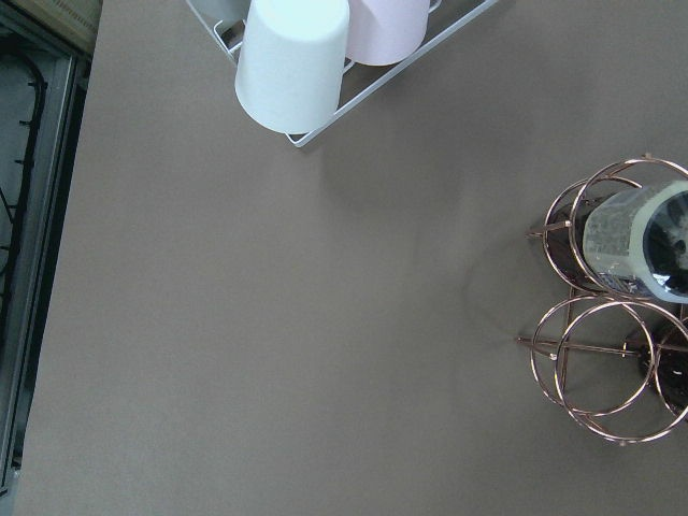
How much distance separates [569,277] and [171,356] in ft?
1.160

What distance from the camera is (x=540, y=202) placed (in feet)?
1.398

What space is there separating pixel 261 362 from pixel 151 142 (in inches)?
9.11

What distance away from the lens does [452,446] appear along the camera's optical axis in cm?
43.1

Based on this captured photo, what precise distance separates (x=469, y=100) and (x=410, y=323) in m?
0.201

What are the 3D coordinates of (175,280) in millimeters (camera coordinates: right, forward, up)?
(-157, 466, -18)

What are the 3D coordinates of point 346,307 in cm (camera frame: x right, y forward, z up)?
(0.2, 44.5, -4.2)

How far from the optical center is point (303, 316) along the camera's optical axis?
450mm

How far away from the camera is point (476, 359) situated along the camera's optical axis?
430mm

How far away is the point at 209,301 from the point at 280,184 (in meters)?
0.126

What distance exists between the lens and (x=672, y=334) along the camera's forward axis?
39.9cm

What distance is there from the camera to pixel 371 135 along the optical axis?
445mm

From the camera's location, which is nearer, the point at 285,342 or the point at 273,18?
the point at 273,18

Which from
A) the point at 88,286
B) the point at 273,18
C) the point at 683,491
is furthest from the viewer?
the point at 88,286

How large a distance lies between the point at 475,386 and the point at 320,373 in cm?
13.5

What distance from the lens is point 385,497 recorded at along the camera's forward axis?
436 mm

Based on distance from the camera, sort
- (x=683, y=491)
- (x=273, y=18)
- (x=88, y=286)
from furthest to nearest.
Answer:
(x=88, y=286) > (x=683, y=491) > (x=273, y=18)

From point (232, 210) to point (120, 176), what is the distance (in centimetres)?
11.5

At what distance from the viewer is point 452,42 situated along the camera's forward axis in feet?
1.437

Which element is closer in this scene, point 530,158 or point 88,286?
point 530,158

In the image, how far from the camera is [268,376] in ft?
1.484

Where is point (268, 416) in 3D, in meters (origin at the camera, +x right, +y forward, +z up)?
(-0.069, 0.451, -0.140)
